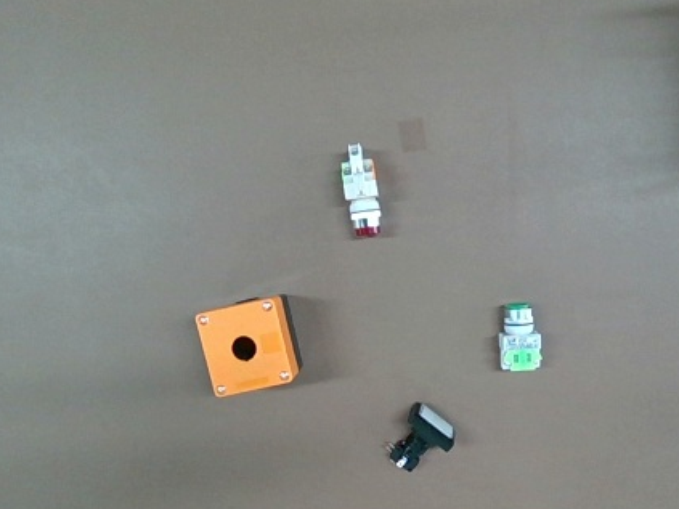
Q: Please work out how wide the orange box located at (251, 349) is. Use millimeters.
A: 80
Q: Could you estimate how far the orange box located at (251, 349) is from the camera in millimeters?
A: 556
